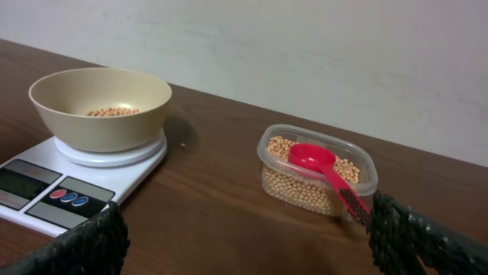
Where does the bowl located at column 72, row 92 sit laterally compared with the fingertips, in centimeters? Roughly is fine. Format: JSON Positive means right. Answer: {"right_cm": -25}
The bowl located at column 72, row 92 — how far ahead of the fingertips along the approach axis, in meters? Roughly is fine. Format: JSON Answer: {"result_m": 0.28}
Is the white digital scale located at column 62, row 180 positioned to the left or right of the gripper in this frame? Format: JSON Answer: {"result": "left"}
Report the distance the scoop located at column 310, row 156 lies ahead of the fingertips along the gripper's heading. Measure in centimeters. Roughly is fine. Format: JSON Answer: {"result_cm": 24}
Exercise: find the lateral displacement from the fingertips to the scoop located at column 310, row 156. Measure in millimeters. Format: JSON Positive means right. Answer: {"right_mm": 98}
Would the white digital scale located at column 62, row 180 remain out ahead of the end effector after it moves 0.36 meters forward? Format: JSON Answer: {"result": false}
